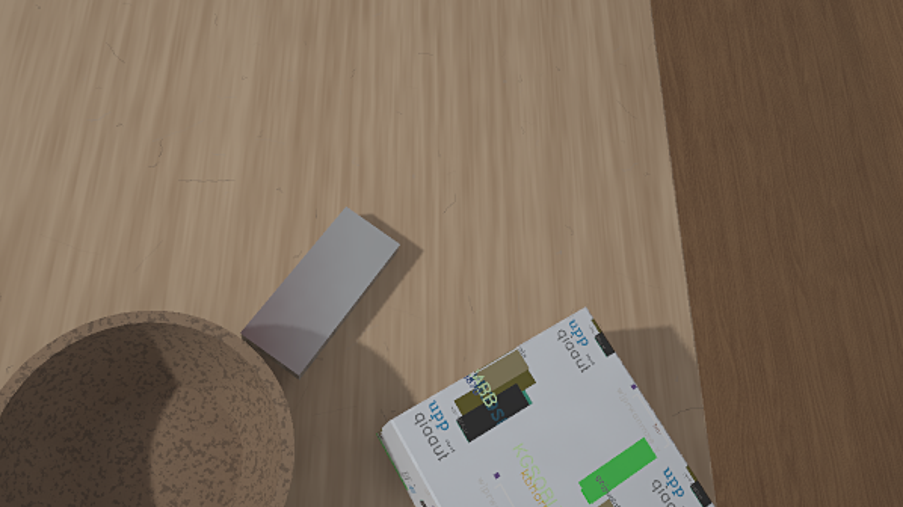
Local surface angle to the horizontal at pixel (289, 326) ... 0 degrees
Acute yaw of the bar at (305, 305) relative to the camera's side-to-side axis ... 57 degrees
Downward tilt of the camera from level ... 66 degrees
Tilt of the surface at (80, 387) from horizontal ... 62 degrees
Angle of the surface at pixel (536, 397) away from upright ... 90 degrees
